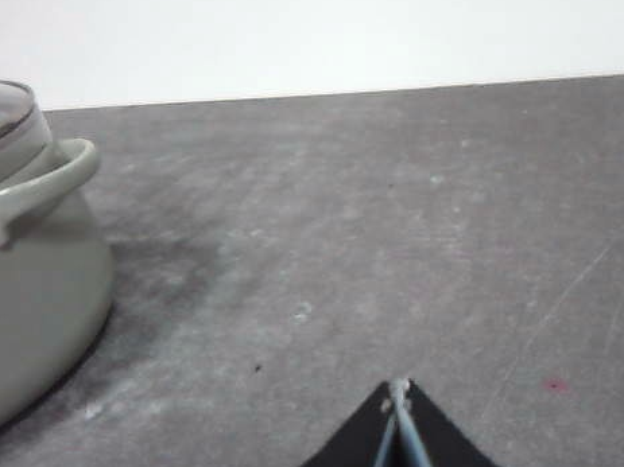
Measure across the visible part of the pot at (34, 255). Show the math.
Real size ≈ 16.2 cm
Edges: (34, 98), (34, 399)
Size in the image = 399 − 98 = 301 px
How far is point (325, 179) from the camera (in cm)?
54.9
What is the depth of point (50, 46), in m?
0.84
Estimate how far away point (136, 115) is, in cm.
80.7
